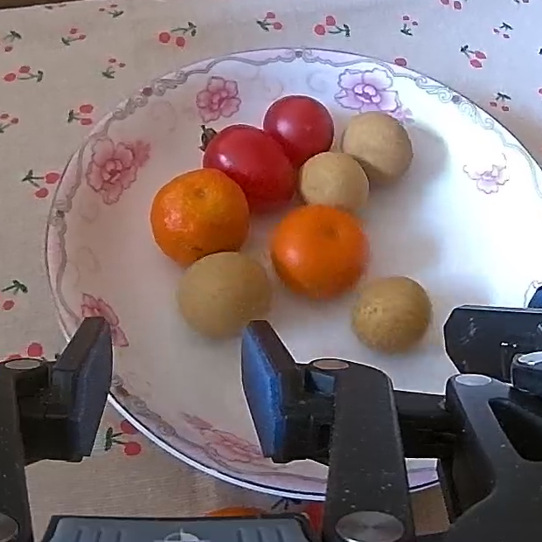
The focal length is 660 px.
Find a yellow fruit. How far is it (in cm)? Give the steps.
Pixel: (393, 305)
Endpoints: (375, 349), (408, 278)
Apparent span = √((408 − 375)² + (349 − 278)²) = 78 px
Real span ≈ 2.6 cm
Distance from the camera = focal length × real span / apparent span = 660 × 2.6 / 78 = 22.0 cm
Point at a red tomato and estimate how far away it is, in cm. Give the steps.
Pixel: (296, 120)
Endpoints: (278, 99), (322, 151)
Apparent span = √((322 − 278)² + (151 − 99)²) = 68 px
Real span ≈ 2.7 cm
Distance from the camera = focal length × real span / apparent span = 660 × 2.7 / 68 = 26.2 cm
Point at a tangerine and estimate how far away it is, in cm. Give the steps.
Pixel: (199, 214)
Endpoints: (151, 230), (246, 200)
Apparent span = √((246 − 151)² + (230 − 200)²) = 100 px
Real span ≈ 3.4 cm
Distance from the camera = focal length × real span / apparent span = 660 × 3.4 / 100 = 22.4 cm
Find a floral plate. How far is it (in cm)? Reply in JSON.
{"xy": [476, 222], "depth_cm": 23.8}
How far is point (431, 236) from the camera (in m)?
0.240
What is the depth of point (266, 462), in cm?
17.1
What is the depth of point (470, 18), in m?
0.340
